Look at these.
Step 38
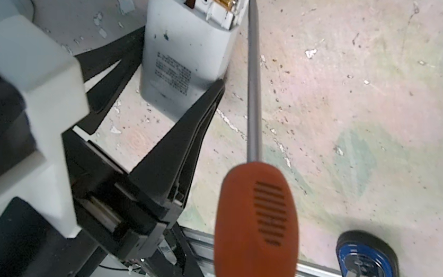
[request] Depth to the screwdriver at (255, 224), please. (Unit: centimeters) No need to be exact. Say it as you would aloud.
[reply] Nine centimetres.
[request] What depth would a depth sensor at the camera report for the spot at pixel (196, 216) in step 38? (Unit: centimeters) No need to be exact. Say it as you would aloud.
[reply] Thirty-seven centimetres.
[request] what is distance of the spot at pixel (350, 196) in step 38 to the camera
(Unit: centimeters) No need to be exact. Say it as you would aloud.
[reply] Twenty-three centimetres.
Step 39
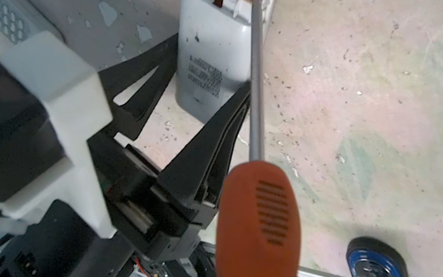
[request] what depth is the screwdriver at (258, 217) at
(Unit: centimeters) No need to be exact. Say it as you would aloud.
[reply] Nine centimetres.
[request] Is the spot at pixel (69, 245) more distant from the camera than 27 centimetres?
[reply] No.
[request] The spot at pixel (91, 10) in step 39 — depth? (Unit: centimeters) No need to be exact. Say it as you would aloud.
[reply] Twenty-nine centimetres.
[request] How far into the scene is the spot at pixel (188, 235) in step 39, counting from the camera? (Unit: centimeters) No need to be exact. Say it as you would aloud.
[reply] Twenty centimetres.
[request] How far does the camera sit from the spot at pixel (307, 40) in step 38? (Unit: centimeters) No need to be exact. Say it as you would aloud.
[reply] Eighteen centimetres.
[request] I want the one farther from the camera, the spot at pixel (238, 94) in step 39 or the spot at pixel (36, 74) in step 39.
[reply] The spot at pixel (238, 94) in step 39.
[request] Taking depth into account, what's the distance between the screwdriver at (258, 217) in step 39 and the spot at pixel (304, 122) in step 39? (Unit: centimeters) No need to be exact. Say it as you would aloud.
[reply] Fifteen centimetres.
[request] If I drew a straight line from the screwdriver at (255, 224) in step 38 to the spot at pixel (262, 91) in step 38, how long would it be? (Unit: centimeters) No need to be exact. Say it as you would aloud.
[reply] Fourteen centimetres.
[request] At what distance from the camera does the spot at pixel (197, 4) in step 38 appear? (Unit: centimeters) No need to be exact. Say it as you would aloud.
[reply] Eighteen centimetres.
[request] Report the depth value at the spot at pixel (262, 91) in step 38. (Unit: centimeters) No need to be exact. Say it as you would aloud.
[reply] Twenty-two centimetres.
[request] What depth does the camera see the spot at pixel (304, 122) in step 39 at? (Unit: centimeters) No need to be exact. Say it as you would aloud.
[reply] Twenty-three centimetres.
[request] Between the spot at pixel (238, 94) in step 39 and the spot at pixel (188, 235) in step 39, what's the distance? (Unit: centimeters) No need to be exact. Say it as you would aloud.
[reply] Eight centimetres.
